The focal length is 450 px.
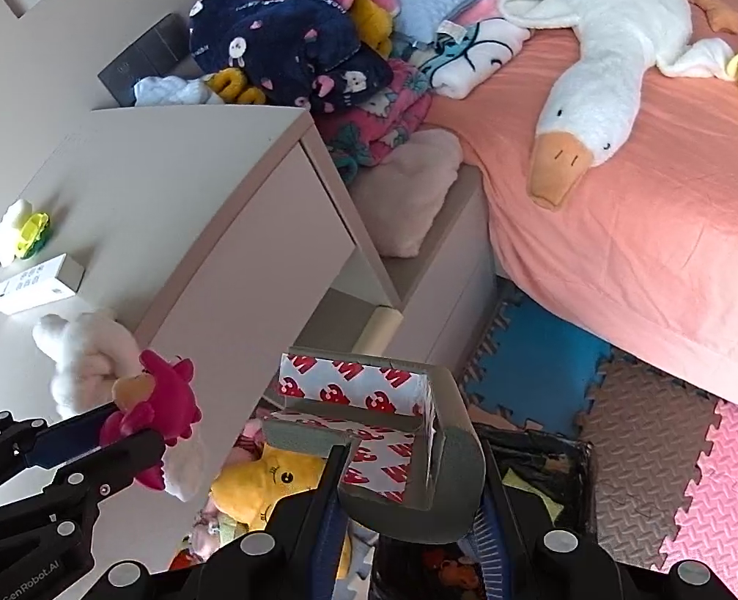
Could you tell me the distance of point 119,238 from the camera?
343 mm

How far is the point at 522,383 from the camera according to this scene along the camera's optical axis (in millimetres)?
928

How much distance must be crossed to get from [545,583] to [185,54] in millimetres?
870

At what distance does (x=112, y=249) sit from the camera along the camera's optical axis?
338mm

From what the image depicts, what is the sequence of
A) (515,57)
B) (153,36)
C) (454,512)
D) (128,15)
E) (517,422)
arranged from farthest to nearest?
1. (517,422)
2. (515,57)
3. (153,36)
4. (128,15)
5. (454,512)

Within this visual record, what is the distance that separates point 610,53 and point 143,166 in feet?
2.21

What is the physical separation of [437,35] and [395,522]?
0.79 m

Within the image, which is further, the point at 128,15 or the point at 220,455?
the point at 128,15

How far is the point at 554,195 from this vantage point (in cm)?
56.8

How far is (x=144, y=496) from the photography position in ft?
1.05

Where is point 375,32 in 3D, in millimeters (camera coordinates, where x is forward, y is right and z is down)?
(607, 1, -414)

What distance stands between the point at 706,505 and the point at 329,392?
0.94 metres

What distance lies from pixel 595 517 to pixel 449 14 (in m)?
0.89

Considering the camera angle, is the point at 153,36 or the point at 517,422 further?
the point at 517,422

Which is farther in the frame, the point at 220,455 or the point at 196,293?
the point at 220,455

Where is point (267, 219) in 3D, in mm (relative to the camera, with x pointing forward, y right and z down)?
(359, -84, -66)

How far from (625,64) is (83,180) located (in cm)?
76.5

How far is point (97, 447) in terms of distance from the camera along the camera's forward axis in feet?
0.59

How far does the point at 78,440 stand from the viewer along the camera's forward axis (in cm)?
17.3

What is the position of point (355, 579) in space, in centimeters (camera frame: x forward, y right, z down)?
(81.6, -4.1, 58.2)

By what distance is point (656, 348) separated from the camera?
748 millimetres

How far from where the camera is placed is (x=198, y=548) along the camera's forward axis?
87.8cm

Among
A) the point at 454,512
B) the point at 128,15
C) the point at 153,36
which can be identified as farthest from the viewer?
the point at 153,36
